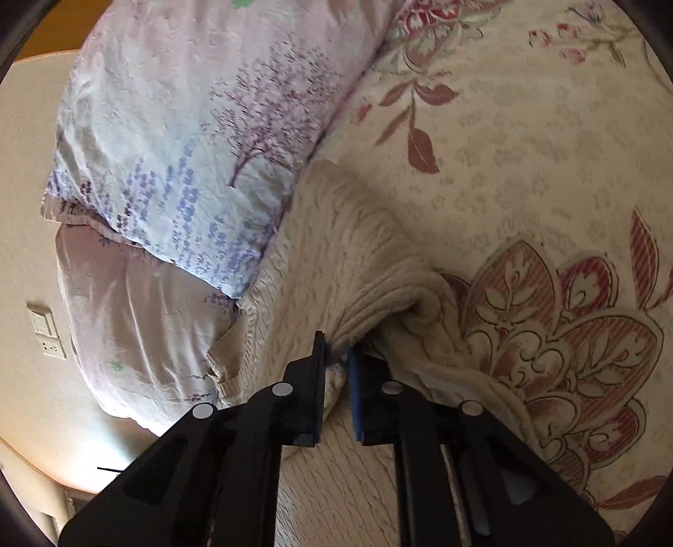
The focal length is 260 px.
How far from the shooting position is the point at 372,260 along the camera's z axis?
120mm

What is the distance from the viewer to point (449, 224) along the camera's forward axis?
0.359ft

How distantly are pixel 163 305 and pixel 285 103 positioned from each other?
0.288 metres

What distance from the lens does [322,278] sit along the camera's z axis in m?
0.160

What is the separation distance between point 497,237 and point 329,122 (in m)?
0.178

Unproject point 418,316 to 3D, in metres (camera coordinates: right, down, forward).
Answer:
(0.035, 0.018, 0.103)

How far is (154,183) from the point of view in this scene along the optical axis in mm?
195

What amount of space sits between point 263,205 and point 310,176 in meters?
0.058

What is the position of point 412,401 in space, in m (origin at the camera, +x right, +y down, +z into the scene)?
(0.024, 0.040, 0.071)

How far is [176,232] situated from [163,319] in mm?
142

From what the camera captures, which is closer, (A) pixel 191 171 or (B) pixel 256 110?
(B) pixel 256 110

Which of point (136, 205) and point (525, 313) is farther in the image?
point (136, 205)

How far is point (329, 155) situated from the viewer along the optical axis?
0.204m

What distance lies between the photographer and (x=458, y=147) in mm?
106

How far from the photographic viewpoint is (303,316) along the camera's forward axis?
176 millimetres

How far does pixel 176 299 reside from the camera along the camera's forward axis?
29.6 centimetres

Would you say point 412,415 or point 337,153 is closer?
point 412,415

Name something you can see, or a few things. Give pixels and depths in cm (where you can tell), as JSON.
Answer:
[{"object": "knit", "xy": [378, 295], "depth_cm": 10.3}, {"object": "wall socket", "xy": [46, 333]}, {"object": "floral bedspread", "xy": [547, 177], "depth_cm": 7.0}]
